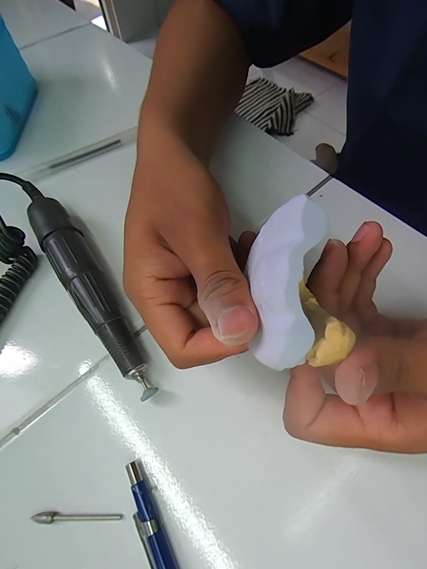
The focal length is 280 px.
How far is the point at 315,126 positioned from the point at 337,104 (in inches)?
8.88

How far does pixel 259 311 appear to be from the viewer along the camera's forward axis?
0.113m

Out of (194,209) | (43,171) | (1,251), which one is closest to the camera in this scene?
(194,209)

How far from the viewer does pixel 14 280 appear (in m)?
0.195

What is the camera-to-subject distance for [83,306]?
0.567 ft

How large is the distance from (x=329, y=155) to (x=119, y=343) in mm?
491

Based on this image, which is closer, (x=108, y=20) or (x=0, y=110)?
(x=0, y=110)

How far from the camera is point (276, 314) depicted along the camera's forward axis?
10.2 centimetres

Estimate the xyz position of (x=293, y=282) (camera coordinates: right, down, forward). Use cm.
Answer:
(2.9, -0.1, 9.9)

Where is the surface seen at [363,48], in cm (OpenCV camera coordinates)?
(11.9, -18.7, 22.2)

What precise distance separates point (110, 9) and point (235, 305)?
8.040 ft

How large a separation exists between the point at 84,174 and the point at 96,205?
0.043 metres

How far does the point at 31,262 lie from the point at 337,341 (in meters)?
0.208

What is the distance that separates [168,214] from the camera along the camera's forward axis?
0.424 feet

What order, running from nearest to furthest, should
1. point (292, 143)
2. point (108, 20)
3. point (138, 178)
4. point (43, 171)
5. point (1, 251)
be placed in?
point (138, 178)
point (1, 251)
point (43, 171)
point (292, 143)
point (108, 20)

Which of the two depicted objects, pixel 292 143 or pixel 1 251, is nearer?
pixel 1 251

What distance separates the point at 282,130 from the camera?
1.431 meters

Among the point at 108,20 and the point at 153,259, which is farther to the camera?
the point at 108,20

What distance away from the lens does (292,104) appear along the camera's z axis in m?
1.479

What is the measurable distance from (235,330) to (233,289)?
0.021 m

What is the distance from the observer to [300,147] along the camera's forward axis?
1.488 m

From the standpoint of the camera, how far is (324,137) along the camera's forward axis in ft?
5.053

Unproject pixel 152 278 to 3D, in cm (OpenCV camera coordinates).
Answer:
(-2.9, -0.3, 13.1)
